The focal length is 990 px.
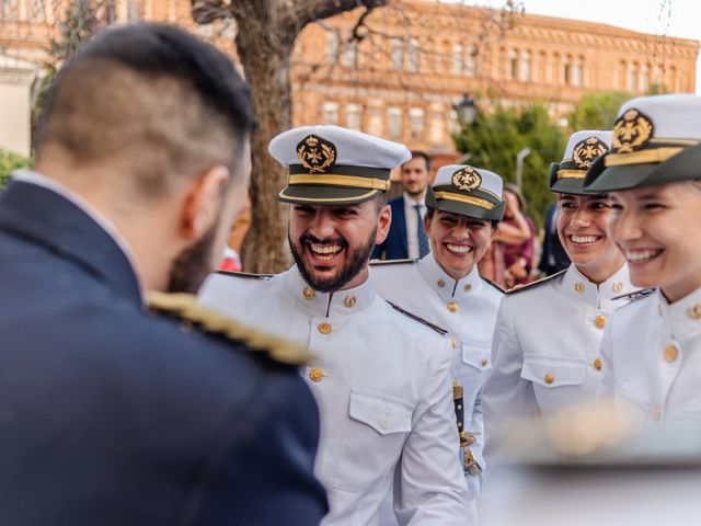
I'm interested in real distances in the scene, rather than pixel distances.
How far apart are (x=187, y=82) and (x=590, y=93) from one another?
2014 inches

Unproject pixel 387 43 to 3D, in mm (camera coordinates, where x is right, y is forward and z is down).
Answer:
(452, 12148, -2703)

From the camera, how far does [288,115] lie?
7742 mm

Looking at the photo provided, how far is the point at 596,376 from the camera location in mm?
3711

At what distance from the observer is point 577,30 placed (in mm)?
41062

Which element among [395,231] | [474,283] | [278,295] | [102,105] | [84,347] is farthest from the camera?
[395,231]

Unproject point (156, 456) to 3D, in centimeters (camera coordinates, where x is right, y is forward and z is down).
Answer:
(-24, 121, 24)

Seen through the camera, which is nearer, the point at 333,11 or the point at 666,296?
the point at 666,296

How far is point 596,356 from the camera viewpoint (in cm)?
380

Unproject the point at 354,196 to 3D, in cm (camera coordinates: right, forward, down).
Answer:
(1, 336, -23)

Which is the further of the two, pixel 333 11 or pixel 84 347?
pixel 333 11

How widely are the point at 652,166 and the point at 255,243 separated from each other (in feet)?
18.8

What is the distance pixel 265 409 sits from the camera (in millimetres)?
1295

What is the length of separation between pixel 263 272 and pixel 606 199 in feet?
13.8

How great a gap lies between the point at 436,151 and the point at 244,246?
9.66 m

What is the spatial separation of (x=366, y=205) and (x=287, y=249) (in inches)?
175

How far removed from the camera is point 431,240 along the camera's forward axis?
494cm

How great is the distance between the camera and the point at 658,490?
947mm

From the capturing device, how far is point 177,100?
1.47 metres

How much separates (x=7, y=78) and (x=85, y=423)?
1349cm

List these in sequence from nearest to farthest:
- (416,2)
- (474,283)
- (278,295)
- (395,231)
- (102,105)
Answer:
(102,105), (278,295), (474,283), (395,231), (416,2)

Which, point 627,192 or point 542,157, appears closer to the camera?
point 627,192

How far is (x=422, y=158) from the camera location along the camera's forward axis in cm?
765
